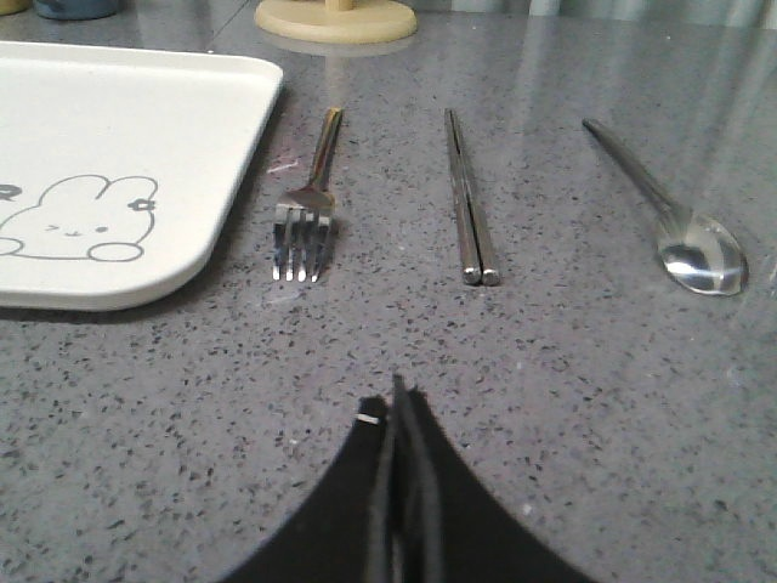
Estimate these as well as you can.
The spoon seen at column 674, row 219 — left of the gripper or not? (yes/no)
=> no
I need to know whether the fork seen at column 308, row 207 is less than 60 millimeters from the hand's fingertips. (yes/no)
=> no
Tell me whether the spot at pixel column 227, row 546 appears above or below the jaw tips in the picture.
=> below
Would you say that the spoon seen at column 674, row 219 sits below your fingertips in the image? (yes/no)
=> no
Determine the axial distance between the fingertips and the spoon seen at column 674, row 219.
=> 177 millimeters
